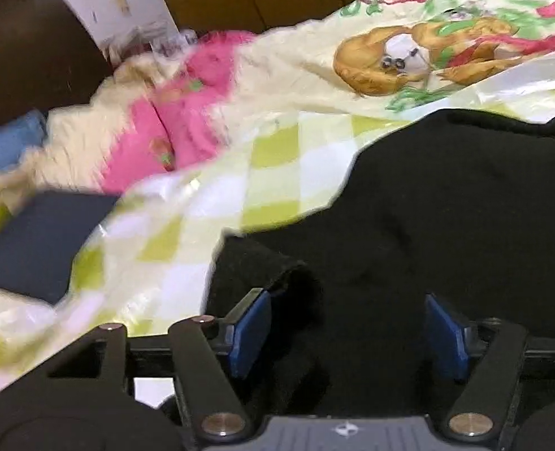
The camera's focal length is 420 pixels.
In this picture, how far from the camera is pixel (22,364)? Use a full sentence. From the viewpoint of this photo, pixel (22,364) is 300 mm away.
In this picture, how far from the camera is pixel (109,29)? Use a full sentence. From the viewpoint of this photo, pixel (109,29) is 1453 mm away.
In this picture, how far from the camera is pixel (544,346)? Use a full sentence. From the viewpoint of this photo, pixel (544,346) is 87 mm away.
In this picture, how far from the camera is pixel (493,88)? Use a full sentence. From the viewpoint of this photo, pixel (493,88) is 387 mm away.
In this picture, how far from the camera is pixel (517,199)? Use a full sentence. From the viewpoint of this photo, pixel (517,199) is 220 mm away.
